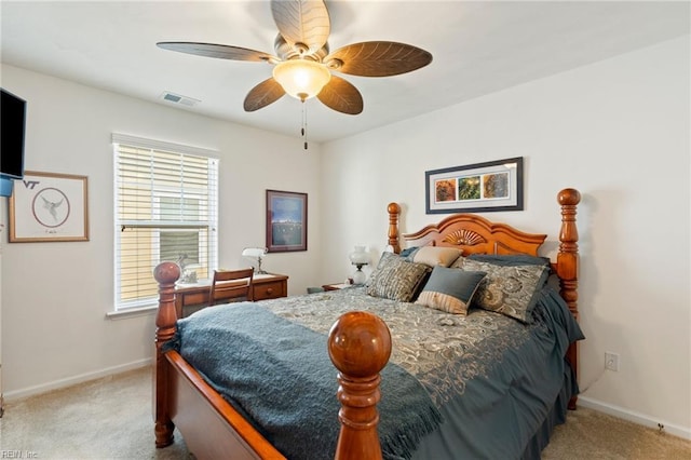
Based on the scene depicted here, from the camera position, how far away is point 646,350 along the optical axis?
212cm

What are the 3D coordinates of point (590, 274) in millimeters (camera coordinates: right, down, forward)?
(1748, 320, 2330)

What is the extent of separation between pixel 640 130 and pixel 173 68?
3.26 meters

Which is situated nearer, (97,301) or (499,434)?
(499,434)

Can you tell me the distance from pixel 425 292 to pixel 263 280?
177 centimetres

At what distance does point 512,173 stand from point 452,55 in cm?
108

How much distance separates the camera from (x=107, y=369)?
9.23ft

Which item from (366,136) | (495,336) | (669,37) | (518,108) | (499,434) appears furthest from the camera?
(366,136)

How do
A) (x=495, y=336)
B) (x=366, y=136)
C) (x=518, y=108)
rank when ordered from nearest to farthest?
(x=495, y=336) → (x=518, y=108) → (x=366, y=136)

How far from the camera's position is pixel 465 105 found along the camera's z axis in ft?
9.83

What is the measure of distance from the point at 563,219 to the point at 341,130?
249 cm

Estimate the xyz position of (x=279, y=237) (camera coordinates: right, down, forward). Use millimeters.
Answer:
(-825, 87, 4047)

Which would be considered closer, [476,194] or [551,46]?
[551,46]

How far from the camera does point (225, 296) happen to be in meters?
3.03

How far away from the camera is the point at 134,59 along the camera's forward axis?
228 centimetres

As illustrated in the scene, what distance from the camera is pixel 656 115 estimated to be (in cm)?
208

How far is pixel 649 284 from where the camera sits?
210cm

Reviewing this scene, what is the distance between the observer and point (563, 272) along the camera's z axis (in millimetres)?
2297

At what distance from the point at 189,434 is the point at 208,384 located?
0.34 meters

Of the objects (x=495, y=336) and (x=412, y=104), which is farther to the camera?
(x=412, y=104)

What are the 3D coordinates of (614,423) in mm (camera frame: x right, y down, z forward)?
(1773, 1275, 2145)

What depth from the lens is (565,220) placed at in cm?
230

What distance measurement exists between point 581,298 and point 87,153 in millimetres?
4054
